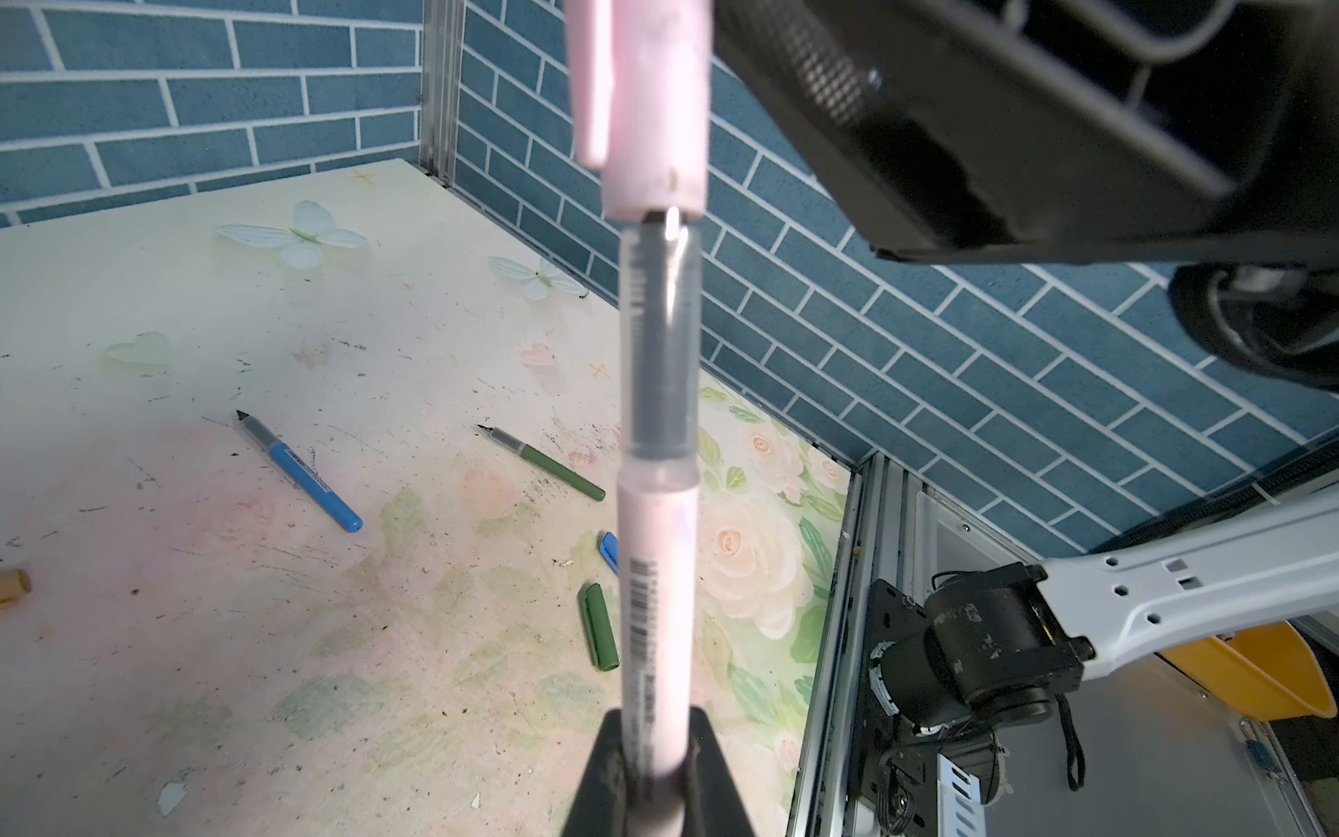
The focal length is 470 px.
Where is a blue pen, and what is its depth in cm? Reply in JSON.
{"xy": [304, 471], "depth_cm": 32.6}
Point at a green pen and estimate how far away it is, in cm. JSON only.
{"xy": [551, 464], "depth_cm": 41.1}
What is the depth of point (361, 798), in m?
0.25
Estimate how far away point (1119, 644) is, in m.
0.27
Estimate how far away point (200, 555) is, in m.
0.28
